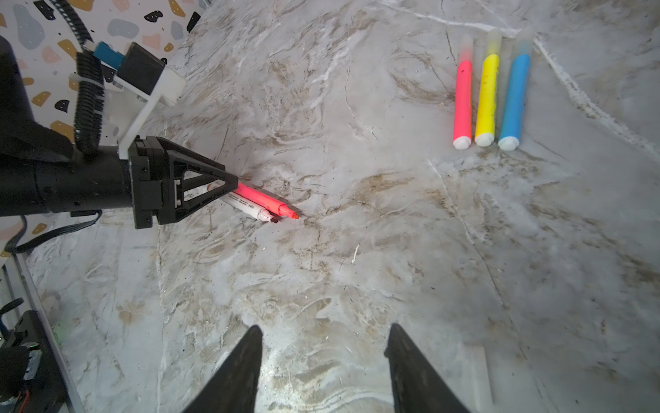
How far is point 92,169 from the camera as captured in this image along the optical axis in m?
0.200

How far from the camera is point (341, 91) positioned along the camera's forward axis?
0.320m

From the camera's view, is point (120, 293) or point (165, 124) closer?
point (120, 293)

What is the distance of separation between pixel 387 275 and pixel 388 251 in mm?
21

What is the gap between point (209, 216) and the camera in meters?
0.327

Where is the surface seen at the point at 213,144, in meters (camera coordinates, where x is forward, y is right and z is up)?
(0.381, -0.183, 0.092)

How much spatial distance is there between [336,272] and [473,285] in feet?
0.390

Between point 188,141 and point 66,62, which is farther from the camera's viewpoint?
point 66,62

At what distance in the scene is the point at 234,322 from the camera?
0.254m

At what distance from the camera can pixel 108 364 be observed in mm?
297

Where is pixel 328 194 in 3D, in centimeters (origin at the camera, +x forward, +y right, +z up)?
(26.9, 0.3, 1.0)

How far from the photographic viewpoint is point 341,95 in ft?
1.045

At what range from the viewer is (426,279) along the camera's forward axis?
20.3 cm

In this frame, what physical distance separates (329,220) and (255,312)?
0.122 metres

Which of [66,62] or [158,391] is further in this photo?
[66,62]

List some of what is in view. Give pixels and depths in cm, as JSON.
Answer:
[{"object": "blue marker", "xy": [514, 96], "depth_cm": 21.7}, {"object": "yellow marker", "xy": [487, 96], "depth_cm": 22.8}]

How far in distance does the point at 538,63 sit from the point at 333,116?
22.0 cm

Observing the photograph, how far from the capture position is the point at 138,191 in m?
0.204
